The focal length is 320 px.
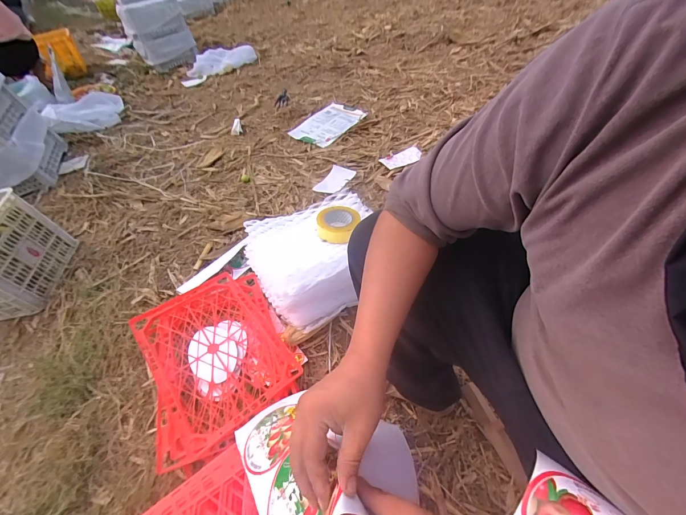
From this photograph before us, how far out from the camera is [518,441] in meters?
0.35

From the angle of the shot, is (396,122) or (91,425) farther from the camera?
(396,122)

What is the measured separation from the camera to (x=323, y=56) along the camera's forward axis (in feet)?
6.61

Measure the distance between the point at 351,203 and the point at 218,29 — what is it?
213.3 centimetres

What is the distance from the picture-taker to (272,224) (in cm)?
87.7

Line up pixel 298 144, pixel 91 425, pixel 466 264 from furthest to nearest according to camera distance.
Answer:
1. pixel 298 144
2. pixel 91 425
3. pixel 466 264

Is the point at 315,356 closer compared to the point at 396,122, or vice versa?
the point at 315,356

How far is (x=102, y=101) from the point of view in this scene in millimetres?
1655

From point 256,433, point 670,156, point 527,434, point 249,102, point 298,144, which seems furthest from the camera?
point 249,102

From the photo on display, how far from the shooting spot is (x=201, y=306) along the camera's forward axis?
901 millimetres

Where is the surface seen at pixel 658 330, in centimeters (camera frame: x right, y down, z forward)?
(20.3, 4.7, 20.3)

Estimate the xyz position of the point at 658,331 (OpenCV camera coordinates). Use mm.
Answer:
(204, 48, 204)

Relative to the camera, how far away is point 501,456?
69.5 cm

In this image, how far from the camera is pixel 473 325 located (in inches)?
17.24

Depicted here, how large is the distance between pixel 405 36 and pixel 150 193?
6.913 feet

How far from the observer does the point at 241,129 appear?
61.61 inches

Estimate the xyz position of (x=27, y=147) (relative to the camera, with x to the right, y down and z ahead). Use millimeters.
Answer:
(-1263, -439, 1264)

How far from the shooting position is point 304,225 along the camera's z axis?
3.001 feet

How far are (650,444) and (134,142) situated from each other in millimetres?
1976

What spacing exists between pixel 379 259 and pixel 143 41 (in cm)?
235.0

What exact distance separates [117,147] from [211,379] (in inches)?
54.18

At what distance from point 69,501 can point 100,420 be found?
154 millimetres

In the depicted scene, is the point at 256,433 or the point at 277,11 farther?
the point at 277,11
